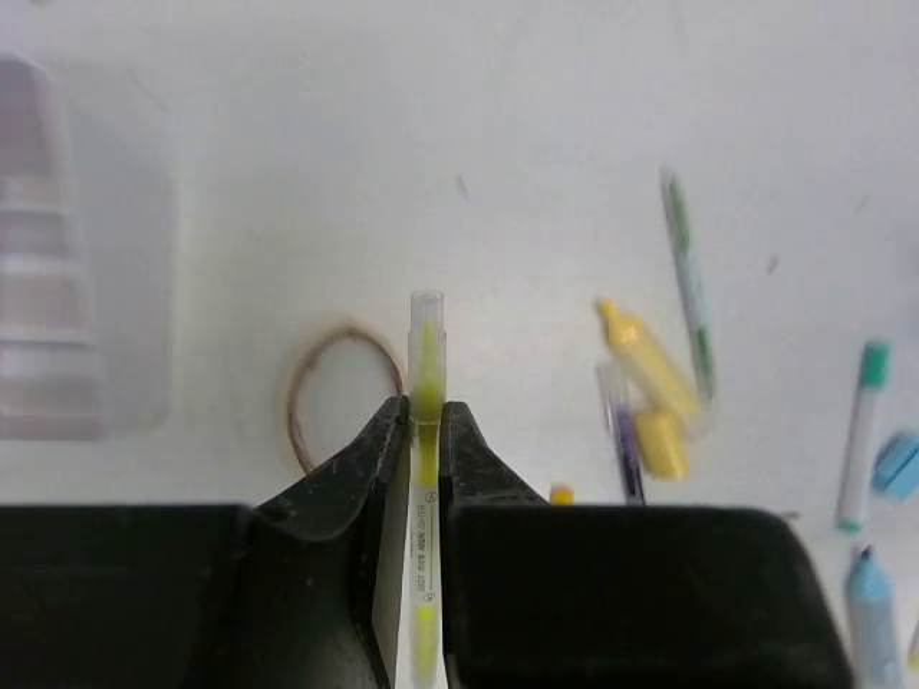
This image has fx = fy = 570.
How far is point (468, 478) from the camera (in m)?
0.091
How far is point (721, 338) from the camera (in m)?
0.361
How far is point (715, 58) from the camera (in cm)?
36.3
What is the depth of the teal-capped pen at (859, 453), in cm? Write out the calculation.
True size: about 12.6 cm
Opposite edges: (847, 532), (877, 341)
Size in the image = sqrt((877 - 847)^2 + (532 - 341)^2) = 193 px
Distance from the camera = focal length * true size / size in the image = 570 * 12.6 / 193 = 37.2 cm
